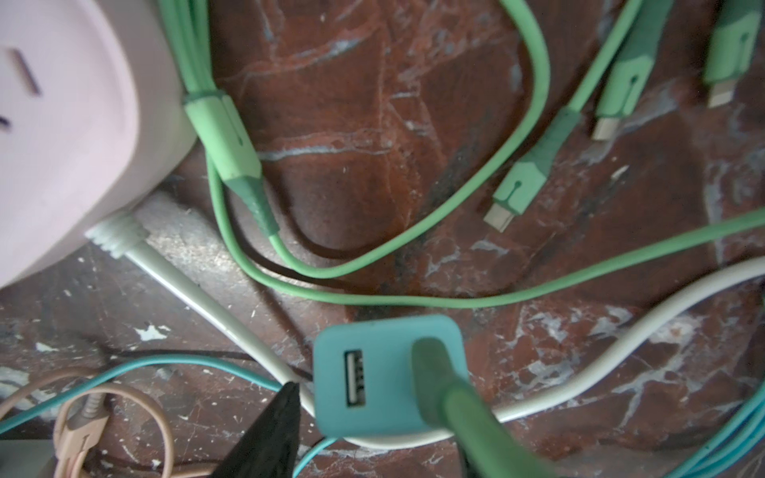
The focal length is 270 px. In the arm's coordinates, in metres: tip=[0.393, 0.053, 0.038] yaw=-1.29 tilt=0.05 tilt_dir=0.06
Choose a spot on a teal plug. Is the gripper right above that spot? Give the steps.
Teal plug: pixel (373, 373)
Going straight down, the gripper lands at: (369, 331)
Gap right in the picture ≈ 0.000 m
Gap up in the picture ≈ 0.027 m (as if seen from straight overhead; perspective puts the point's pixel below the landing spot)
Picture right, in the arm's axes = (cos(yaw), sin(yaw)) = (cos(-1.29), sin(-1.29)) = (0.277, -0.961)
Picture up, in the arm's axes = (-sin(yaw), cos(yaw)) = (0.961, 0.277)
Move = gap right · picture right + gap up · picture up = 0.000 · (0.277, -0.961) + 0.027 · (0.961, 0.277) = (0.026, 0.007) m
New position = tip + move = (0.393, 0.053) + (0.026, 0.007) = (0.419, 0.060) m
Distance to move = √(0.026² + 0.007²) = 0.027 m
Lined up (within 0.02 m)? 0.027 ≥ 0.02, so no
